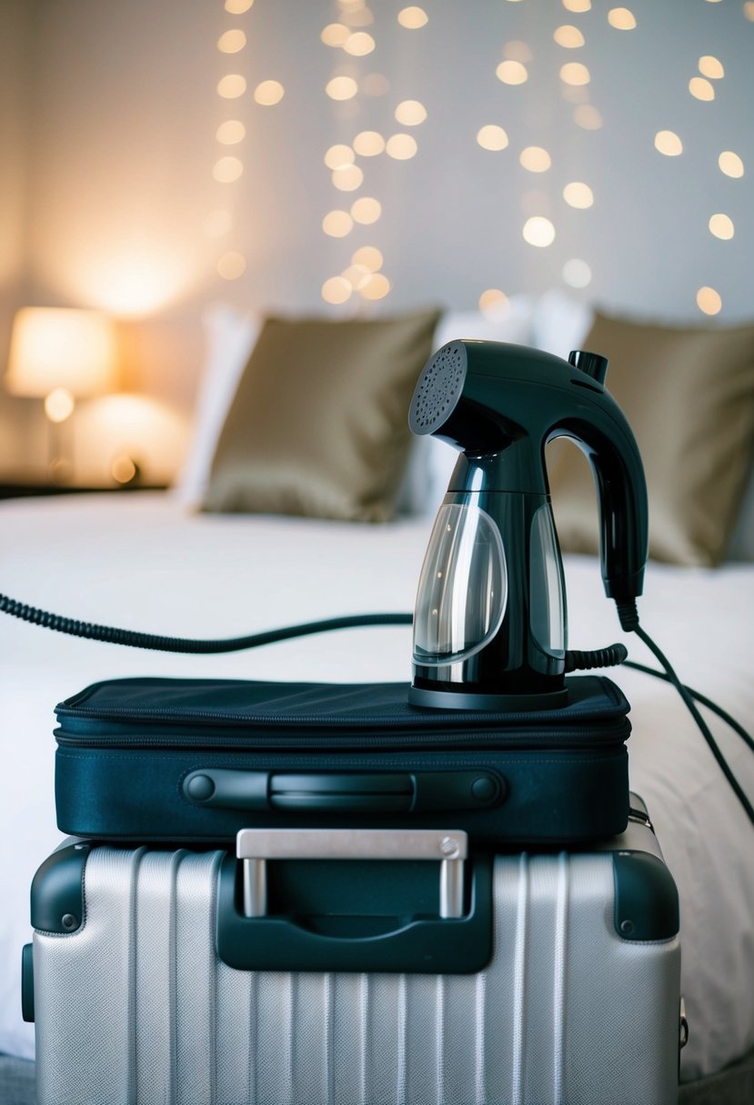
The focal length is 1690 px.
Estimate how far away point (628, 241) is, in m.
3.159
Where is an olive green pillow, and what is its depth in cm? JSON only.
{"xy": [322, 419], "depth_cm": 284.2}
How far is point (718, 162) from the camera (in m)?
3.022
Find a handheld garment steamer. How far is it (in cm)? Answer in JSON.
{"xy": [516, 522], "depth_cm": 124.4}
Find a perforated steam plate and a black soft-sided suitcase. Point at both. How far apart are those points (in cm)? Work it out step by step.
Perforated steam plate: at (437, 388), depth ~ 124.6 cm
Black soft-sided suitcase: at (334, 760), depth ~ 115.8 cm
Difference across the image ~ 27.4 cm
Depth difference = 124.6 - 115.8 = 8.8 cm
Distance = sqrt(difference across the image**2 + depth difference**2) = sqrt(27.4**2 + 8.8**2) = 28.8 cm
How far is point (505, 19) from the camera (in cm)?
332.9
